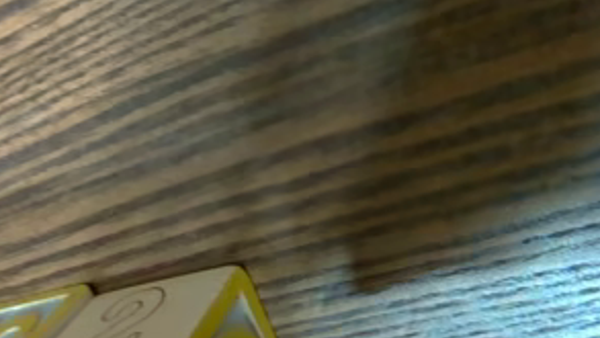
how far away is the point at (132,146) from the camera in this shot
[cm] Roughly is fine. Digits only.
11

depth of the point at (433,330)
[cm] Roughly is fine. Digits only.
11

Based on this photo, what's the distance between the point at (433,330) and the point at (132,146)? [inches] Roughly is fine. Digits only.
2

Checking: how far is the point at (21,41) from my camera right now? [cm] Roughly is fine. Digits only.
11

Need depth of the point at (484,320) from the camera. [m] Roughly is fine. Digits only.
0.11

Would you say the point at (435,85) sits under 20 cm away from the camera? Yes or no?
yes

